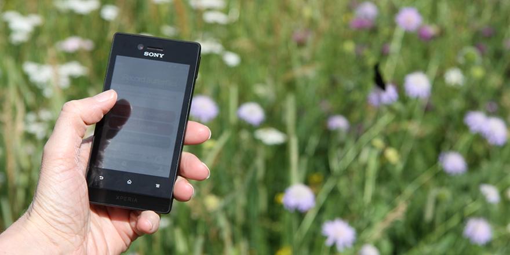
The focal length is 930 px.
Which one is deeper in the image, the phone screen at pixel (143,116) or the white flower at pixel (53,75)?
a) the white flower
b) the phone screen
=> a
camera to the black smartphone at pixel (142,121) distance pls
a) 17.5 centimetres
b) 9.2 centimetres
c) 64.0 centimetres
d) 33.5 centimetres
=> c
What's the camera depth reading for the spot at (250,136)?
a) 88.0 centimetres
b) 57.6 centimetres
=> a
